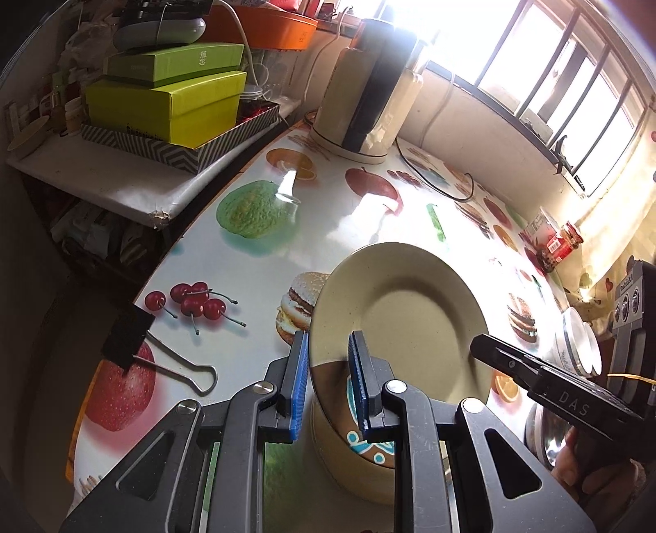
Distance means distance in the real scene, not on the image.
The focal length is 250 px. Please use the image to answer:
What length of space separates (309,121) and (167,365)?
0.46m

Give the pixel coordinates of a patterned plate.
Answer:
[361, 447]

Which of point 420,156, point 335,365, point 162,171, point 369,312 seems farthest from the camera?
point 420,156

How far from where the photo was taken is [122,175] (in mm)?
224

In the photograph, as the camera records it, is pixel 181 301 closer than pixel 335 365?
No

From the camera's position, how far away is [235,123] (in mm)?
334

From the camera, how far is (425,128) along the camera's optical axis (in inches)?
20.16

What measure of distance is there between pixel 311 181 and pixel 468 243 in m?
0.26

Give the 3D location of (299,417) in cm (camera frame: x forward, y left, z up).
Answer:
(7.4, 0.9, -4.8)

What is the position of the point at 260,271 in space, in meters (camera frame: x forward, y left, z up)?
(0.213, 0.056, 0.003)

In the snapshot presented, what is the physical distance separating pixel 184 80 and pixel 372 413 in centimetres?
37.1

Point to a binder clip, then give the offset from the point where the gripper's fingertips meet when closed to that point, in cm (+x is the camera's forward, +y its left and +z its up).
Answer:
[135, 349], offset (1.0, 14.0, -2.0)

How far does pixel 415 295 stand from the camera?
0.524ft

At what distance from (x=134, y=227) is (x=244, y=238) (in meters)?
0.39

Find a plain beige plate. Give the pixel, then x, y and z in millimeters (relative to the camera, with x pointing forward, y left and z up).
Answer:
[406,312], at (153, -51, -24)

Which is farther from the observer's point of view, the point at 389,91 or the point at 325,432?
the point at 389,91

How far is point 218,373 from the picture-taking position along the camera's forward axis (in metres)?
0.16

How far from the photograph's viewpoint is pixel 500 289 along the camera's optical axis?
12.41 inches

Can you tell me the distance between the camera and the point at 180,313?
0.17 m

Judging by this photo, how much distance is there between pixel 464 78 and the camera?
387mm
